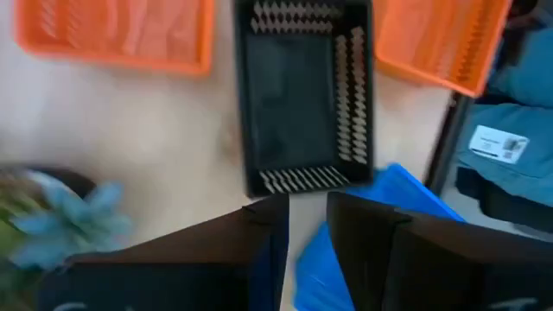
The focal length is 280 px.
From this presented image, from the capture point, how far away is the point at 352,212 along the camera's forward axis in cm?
7.8

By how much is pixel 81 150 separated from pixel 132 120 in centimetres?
5.0

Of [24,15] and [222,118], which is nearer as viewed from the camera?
[24,15]

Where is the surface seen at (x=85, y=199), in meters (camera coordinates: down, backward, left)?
(0.037, -0.243, 0.169)

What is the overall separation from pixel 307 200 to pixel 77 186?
0.709 ft

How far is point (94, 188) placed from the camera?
0.810 ft

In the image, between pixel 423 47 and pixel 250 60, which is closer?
pixel 250 60

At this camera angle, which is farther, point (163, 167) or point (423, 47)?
point (423, 47)

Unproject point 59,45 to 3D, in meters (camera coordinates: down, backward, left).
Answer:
(-0.086, -0.209, 0.167)

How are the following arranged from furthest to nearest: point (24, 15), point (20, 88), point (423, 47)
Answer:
point (423, 47) > point (20, 88) > point (24, 15)

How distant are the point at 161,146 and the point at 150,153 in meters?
0.011

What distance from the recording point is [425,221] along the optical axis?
61 mm

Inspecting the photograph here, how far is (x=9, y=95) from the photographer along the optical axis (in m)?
0.226

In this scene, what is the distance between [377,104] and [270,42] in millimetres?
136

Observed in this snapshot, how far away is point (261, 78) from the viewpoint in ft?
0.891

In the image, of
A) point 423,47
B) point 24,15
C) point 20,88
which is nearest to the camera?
point 24,15

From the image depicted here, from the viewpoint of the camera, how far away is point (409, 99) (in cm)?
32.1

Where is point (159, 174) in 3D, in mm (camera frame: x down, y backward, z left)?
(15, -260, 111)

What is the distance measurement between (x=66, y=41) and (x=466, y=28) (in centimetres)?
37.5

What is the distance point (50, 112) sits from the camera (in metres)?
0.233

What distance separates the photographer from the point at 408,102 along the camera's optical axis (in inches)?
12.63

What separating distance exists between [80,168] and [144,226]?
2.98 inches

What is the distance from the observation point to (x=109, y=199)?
22.6cm
